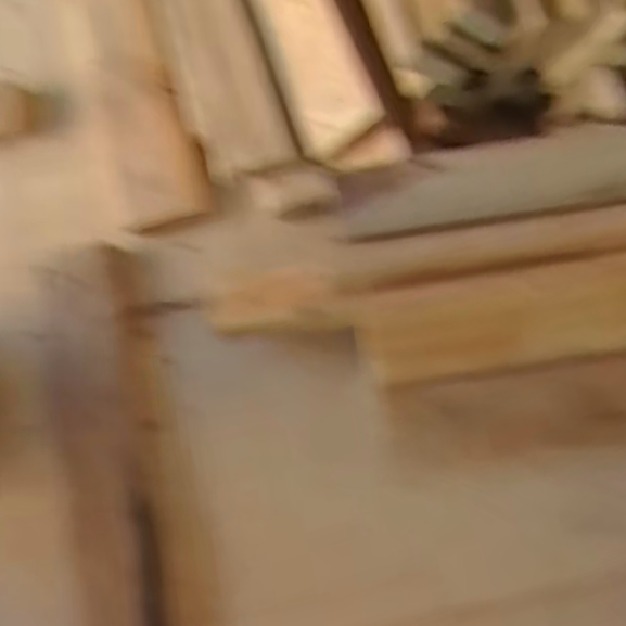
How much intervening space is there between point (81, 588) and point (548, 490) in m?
0.291

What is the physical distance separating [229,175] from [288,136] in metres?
0.051

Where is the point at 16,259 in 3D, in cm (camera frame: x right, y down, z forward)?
(-21.0, -3.8, 54.8)

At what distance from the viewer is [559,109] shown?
21.17 inches

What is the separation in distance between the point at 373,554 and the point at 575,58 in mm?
354

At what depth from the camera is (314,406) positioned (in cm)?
49.8

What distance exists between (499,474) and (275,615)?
0.163m

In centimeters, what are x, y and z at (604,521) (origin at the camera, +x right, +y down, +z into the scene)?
(18.1, 12.9, 47.1)

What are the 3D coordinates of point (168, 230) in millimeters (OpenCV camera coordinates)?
(-103, -59, 550)

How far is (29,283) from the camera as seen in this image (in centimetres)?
54.2

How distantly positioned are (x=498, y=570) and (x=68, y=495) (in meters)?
0.269

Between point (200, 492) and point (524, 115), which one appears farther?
point (524, 115)

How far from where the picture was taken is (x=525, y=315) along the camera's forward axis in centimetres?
48.9

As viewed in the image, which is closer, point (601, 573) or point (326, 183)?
point (601, 573)

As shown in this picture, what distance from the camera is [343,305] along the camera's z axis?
1.628ft

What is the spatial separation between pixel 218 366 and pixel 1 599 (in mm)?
191

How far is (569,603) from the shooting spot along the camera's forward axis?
458 mm

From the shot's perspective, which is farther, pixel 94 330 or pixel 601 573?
pixel 94 330

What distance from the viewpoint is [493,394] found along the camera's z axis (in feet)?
1.614

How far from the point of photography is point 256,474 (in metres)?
0.494

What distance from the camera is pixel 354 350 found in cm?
49.4
